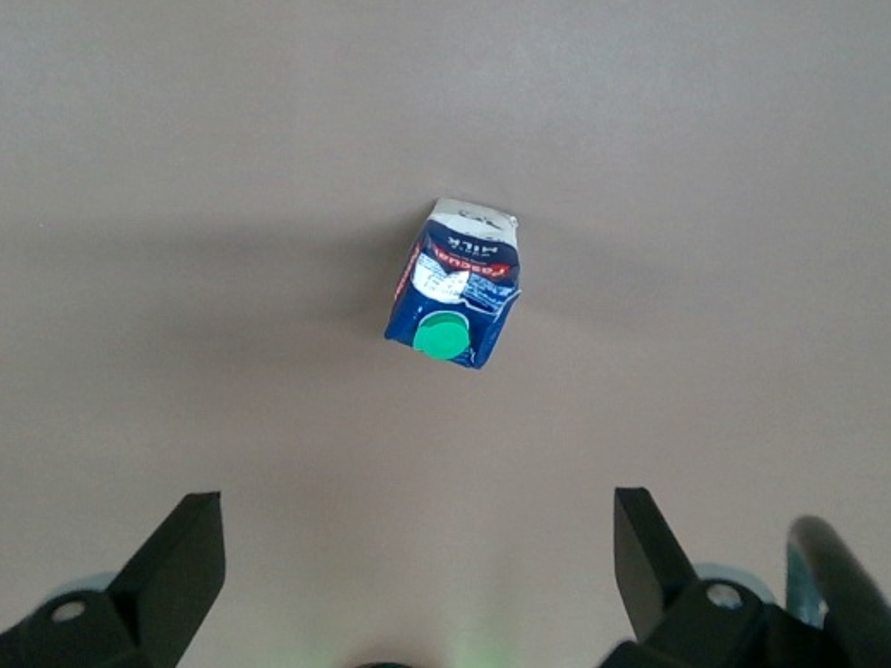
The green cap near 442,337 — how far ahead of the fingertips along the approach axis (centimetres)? 25.0 centimetres
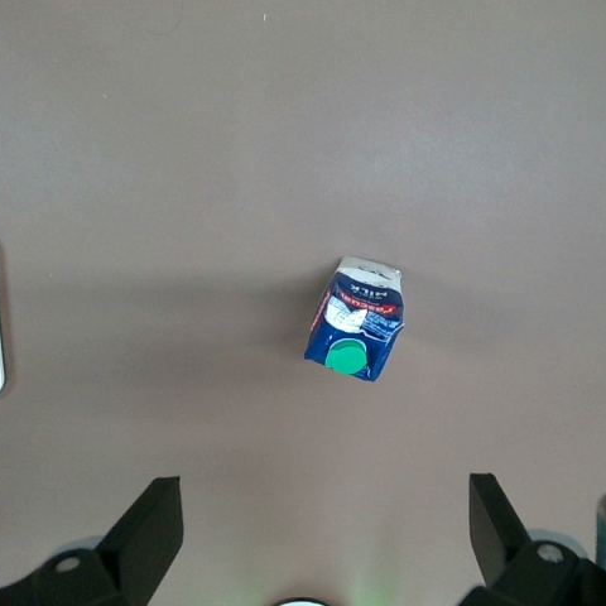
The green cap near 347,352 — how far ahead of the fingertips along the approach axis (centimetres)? 24.8 centimetres
